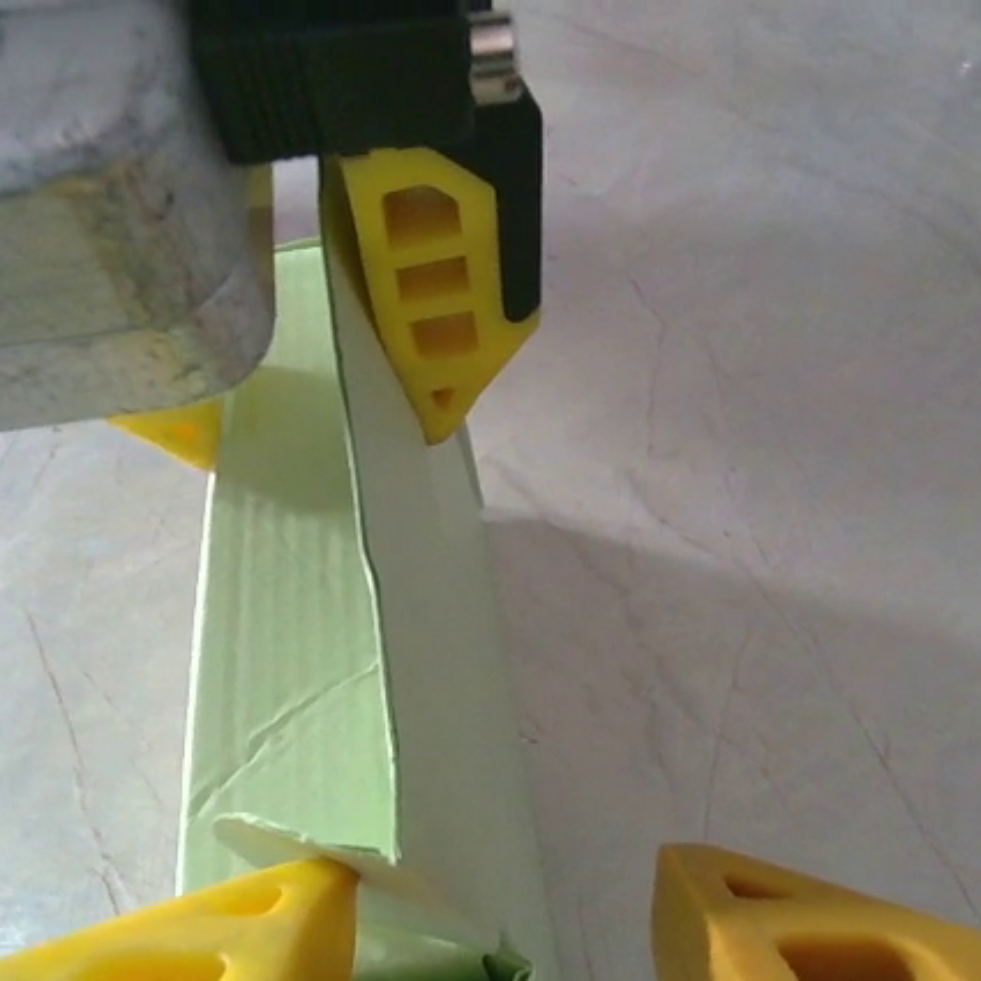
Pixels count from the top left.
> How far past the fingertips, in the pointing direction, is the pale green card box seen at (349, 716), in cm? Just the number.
3.6
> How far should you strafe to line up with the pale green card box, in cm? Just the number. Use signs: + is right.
-2.1
